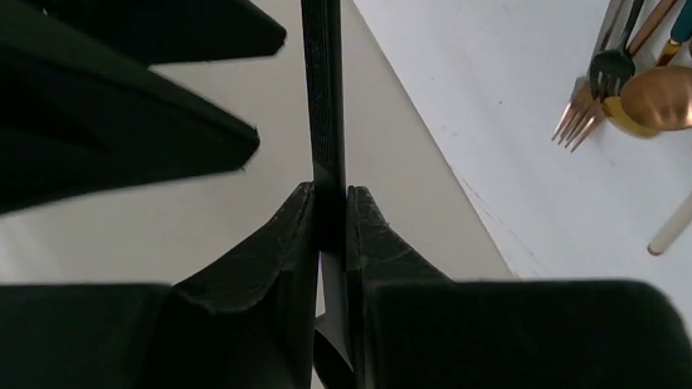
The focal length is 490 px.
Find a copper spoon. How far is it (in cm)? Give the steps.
Pixel: (668, 98)
Edges: (680, 66), (690, 126)
Apparent span = √((690 - 680)² + (126 - 66)²) = 61 px
Real span ≈ 3.8 cm
Depth = focal length × real span / apparent span = 490 × 3.8 / 61 = 30.5 cm
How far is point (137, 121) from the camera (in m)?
0.114
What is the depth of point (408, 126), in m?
0.673
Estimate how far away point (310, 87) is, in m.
0.110
